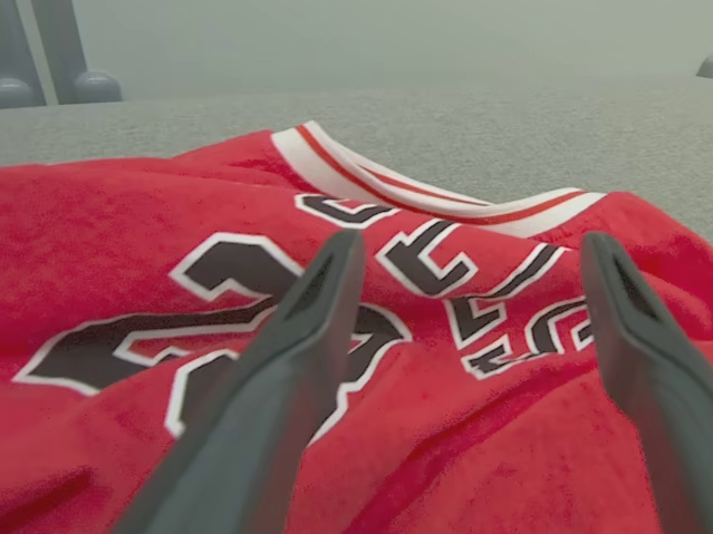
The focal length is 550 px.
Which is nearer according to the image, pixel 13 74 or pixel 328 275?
pixel 328 275

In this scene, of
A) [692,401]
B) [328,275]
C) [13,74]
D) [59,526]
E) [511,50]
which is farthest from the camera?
[511,50]

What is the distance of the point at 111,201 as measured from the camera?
160 millimetres

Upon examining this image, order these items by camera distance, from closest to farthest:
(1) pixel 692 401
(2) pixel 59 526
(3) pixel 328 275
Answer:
(1) pixel 692 401
(3) pixel 328 275
(2) pixel 59 526

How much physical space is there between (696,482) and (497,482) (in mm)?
97

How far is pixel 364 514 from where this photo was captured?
0.489 feet

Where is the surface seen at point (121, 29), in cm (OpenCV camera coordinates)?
(-23.2, -23.7, 56.1)

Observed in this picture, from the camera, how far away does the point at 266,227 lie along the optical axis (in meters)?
0.16

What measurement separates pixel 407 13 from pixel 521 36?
180 millimetres

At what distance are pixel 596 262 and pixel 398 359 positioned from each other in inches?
3.54

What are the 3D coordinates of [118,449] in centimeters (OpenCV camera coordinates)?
(-5.1, 3.9, 13.1)

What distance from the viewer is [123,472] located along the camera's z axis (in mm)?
129

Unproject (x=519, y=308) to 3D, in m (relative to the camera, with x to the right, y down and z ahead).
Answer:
(0.057, 0.015, 0.185)

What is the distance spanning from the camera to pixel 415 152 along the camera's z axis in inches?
12.11

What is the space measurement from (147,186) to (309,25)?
20.23 inches

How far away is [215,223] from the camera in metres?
0.16

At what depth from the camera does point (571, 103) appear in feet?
1.28

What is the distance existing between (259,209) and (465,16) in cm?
59.9

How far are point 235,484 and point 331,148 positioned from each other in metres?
0.16

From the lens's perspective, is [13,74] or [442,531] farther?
[13,74]

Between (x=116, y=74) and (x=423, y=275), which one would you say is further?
(x=116, y=74)

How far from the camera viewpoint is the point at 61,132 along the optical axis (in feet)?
1.00

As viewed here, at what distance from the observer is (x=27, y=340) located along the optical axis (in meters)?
0.16
